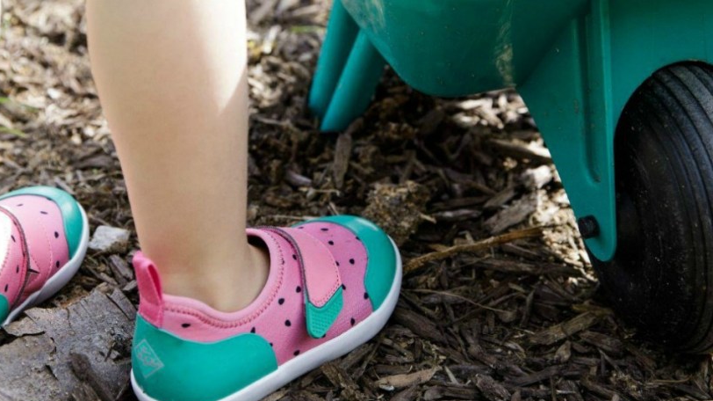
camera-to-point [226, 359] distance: 64 cm
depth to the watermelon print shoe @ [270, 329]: 66 cm
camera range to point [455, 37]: 67 cm
